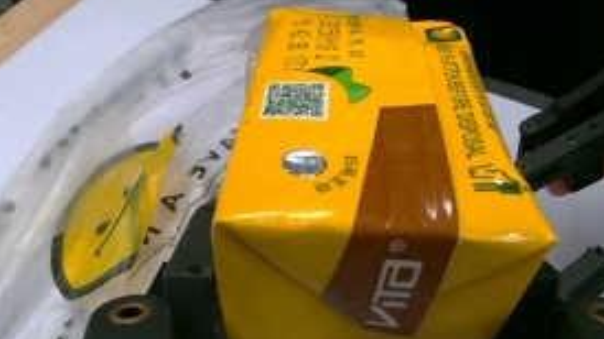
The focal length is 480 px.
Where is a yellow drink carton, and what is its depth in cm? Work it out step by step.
Position in the image: (384, 236)
Edge pixels: (214, 250), (552, 245)
Size in pixels = √((552 − 214)² + (250 − 245)²) = 338 px
Real size ≈ 4.3 cm
Distance = focal length × real size / size in pixels = 480 × 4.3 / 338 = 6.1 cm
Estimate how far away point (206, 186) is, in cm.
29.1
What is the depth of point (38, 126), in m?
0.319
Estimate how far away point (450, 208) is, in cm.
6.1
